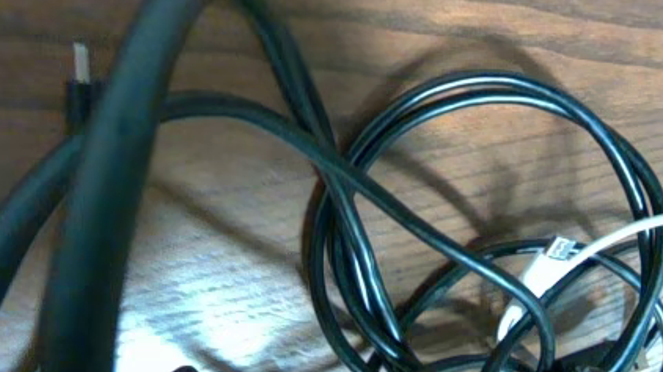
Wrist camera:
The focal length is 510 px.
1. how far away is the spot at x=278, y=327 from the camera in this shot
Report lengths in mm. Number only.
142
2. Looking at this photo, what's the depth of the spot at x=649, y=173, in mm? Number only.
163
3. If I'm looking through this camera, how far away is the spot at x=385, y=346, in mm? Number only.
140
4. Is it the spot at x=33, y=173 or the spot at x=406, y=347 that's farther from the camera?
spot at x=406, y=347
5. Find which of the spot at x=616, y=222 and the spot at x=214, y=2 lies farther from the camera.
spot at x=616, y=222
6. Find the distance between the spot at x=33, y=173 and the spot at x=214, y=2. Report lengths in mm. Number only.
54
